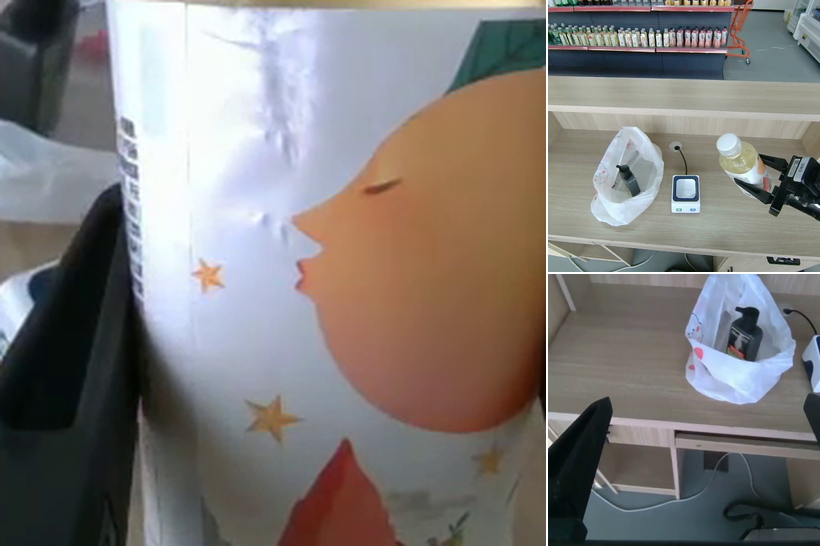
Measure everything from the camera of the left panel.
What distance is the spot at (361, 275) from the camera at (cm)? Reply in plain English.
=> The distance between the lens and the spot at (361, 275) is 8.9 cm.
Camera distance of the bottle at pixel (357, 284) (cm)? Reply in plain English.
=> The distance between the lens and the bottle at pixel (357, 284) is 8.9 cm.
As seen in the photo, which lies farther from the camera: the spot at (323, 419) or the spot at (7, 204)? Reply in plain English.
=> In this photo, of the spot at (323, 419) and the spot at (7, 204), the more distant one is the spot at (7, 204).
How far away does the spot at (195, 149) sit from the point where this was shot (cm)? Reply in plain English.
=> The depth of the spot at (195, 149) is 8.7 cm.
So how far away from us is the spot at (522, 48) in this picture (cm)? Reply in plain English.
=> The camera sees the spot at (522, 48) at a depth of 8.1 cm.
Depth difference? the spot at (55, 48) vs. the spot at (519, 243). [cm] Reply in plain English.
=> How much farther the spot at (55, 48) is than the spot at (519, 243) from the camera: 34.2 cm.
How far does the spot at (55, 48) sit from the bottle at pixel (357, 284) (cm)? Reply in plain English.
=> A straight line from the bottle at pixel (357, 284) to the spot at (55, 48) would be 39.6 cm long.
